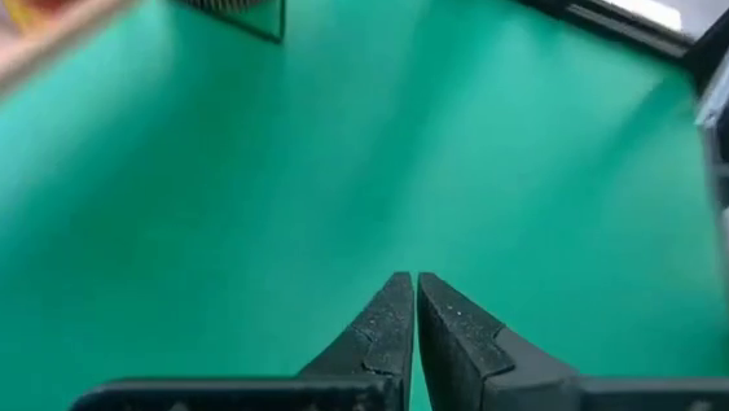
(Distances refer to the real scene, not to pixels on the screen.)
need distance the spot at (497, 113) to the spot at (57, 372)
44.0 cm
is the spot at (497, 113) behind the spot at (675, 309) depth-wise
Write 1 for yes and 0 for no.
1
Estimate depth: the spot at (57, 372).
25.6 cm
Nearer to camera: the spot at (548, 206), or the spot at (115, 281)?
The spot at (115, 281)
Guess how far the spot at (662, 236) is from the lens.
40.7 cm
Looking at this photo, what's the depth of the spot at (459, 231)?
36.6 cm
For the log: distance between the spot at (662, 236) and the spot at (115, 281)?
48.4 cm
